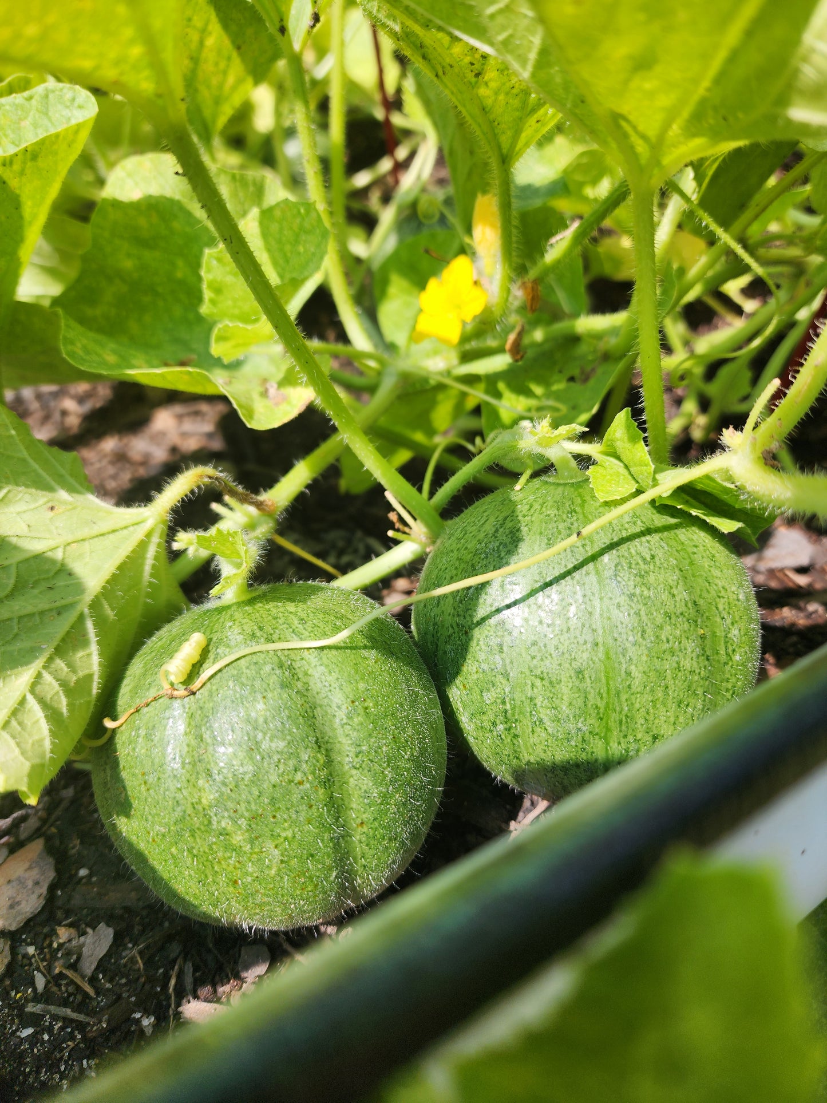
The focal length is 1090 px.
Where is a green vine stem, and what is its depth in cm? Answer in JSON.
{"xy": [454, 586], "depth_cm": 33.1}
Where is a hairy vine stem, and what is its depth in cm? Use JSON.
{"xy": [291, 329], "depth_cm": 32.1}
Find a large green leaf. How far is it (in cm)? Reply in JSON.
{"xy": [154, 299], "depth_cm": 43.8}
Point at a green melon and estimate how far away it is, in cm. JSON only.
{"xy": [274, 762], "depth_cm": 30.8}
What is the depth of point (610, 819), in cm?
17.2
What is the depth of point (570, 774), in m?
0.325
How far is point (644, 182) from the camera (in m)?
0.310
